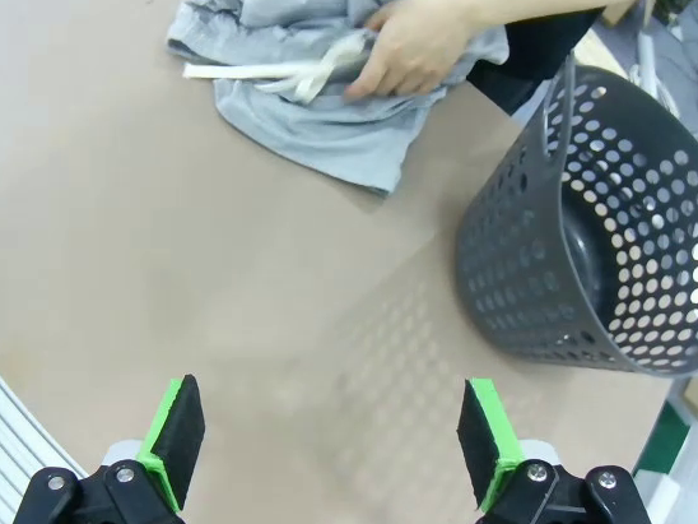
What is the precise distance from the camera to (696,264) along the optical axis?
0.34 meters

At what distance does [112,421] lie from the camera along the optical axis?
0.36 metres

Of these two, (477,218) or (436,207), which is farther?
(436,207)

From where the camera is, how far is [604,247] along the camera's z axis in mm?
452

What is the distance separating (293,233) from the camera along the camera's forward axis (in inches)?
17.16

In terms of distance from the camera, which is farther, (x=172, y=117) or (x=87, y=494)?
(x=172, y=117)

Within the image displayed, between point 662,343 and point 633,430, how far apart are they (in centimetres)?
19.0

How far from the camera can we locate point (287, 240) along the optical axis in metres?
0.43

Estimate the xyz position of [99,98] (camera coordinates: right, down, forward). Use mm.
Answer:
(-268, -176, 427)

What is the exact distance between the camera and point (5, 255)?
0.37 metres

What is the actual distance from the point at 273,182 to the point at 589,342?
31.6cm

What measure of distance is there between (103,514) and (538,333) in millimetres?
330

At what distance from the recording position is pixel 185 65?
1.503 feet

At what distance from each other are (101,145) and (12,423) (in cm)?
29.0

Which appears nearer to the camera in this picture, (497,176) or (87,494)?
(87,494)

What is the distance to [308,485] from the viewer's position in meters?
0.38

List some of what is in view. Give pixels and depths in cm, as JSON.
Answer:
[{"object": "pants", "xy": [308, 96], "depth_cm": 46.0}, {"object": "basket", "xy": [594, 262], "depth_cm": 46.3}]

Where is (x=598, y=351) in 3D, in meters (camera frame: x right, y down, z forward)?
(0.170, 0.061, 0.281)
